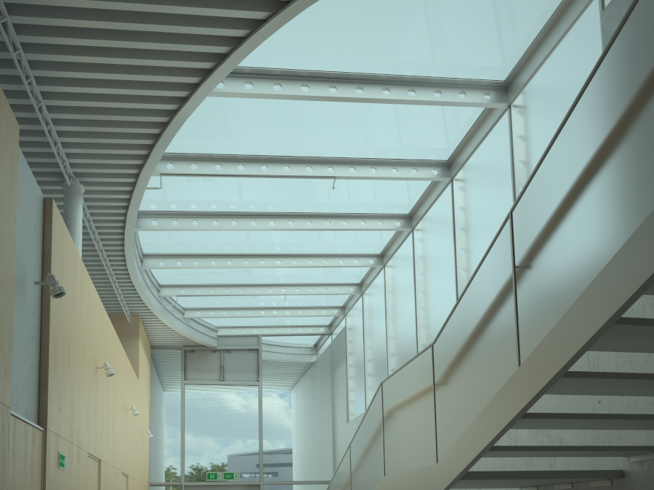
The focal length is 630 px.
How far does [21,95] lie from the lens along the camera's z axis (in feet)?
22.0

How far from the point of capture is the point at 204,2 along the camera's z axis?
232 inches

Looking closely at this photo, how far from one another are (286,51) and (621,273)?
504 centimetres

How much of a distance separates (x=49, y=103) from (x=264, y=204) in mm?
4001

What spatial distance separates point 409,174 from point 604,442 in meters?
5.16

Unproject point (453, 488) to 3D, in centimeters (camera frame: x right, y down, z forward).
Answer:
(130, 240, 606)

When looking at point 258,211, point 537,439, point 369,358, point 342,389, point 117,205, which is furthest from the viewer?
point 342,389

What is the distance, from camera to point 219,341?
16.7 meters

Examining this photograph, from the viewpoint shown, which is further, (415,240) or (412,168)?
(415,240)

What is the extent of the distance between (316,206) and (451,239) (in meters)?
2.31

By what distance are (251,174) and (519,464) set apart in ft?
16.7

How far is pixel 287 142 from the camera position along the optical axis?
8.79 m

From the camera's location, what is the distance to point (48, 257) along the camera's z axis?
5.81 m

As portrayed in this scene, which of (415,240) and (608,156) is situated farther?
(415,240)

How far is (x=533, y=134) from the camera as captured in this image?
7.39 metres

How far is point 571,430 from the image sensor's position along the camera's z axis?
18.7ft

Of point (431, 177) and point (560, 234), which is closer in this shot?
point (560, 234)

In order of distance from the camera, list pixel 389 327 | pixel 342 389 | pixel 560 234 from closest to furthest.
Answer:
pixel 560 234 → pixel 389 327 → pixel 342 389

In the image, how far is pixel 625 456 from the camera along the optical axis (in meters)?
4.89

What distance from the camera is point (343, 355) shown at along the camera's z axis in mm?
15534

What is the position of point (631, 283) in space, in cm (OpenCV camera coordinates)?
(134, 16, 284)

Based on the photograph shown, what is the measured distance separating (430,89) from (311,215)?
3469 millimetres

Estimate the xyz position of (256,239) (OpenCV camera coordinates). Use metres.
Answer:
(-1.23, -0.07, 11.60)
